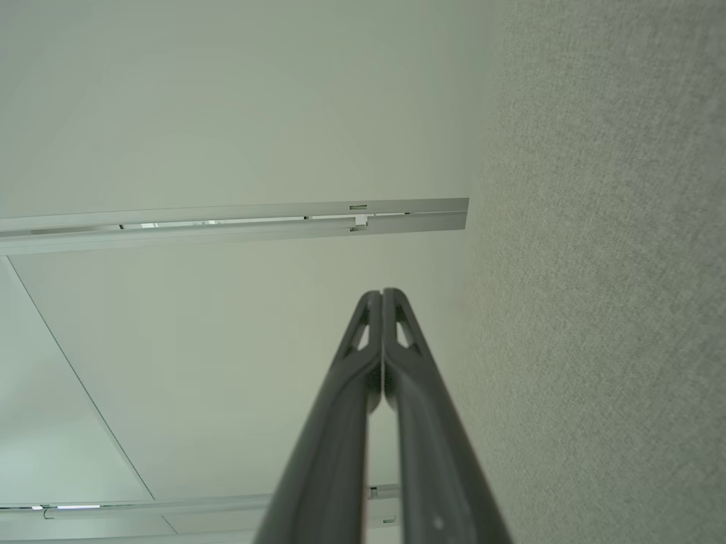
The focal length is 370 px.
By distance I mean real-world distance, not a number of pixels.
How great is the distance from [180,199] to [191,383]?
0.52 m

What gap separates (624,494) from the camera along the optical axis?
18.0cm

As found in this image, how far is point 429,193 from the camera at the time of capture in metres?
0.78

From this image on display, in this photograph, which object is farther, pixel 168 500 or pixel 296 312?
pixel 168 500

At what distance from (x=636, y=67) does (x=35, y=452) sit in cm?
160.2

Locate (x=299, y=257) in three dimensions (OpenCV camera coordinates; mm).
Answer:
(-140, -33, 843)

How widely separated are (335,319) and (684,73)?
0.85 meters

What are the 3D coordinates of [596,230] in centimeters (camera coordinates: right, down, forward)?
(12.2, -2.2, 19.2)

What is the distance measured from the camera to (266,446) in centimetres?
118.0

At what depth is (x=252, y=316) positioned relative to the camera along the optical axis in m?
0.92

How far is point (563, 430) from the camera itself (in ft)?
0.76

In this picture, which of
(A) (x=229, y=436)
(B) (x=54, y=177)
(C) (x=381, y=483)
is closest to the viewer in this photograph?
(B) (x=54, y=177)

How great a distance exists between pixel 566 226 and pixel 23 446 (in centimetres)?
153.7

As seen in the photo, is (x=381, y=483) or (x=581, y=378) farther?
(x=381, y=483)

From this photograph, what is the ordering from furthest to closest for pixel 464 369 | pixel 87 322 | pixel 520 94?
1. pixel 87 322
2. pixel 464 369
3. pixel 520 94

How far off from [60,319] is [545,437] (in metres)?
1.05

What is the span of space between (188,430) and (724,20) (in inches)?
51.72

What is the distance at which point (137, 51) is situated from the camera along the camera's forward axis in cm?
63.0

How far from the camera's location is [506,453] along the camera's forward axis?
1.048 feet

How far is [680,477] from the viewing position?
0.15 meters

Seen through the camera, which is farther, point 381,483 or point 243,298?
point 381,483

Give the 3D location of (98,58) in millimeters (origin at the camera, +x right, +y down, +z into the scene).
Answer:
(-457, -370, 634)

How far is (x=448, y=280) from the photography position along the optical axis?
89.1 centimetres
